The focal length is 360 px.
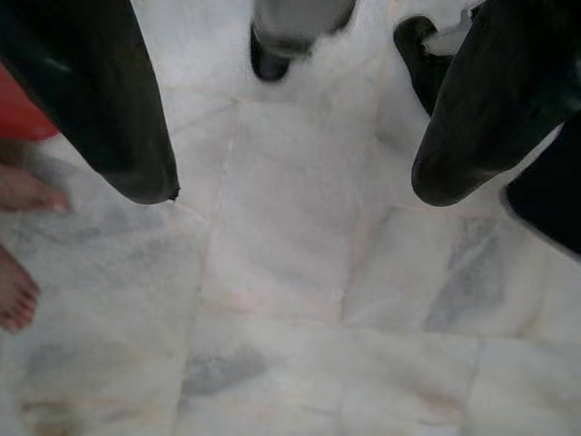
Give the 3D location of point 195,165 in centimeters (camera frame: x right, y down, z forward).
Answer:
(-16.0, -9.9, 60.8)

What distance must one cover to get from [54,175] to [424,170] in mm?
658

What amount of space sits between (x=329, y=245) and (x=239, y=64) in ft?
1.125

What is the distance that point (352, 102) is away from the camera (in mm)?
615

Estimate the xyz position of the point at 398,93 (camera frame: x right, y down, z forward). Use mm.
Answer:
(187, -227, 621)

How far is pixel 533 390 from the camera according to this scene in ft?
2.596

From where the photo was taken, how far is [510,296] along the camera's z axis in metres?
0.722

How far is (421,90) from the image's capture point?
1.979 feet

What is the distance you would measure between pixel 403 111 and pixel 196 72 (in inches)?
13.98

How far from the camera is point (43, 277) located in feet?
2.013

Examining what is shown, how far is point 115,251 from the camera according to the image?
2.032 ft

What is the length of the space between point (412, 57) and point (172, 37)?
15.22 inches

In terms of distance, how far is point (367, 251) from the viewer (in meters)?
0.667

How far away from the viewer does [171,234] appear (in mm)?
623

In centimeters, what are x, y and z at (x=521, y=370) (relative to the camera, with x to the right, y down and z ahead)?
(49.7, 31.4, 77.1)

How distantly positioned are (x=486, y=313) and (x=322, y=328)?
1.101ft

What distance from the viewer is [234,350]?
0.666 m

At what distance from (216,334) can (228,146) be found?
13.25 inches
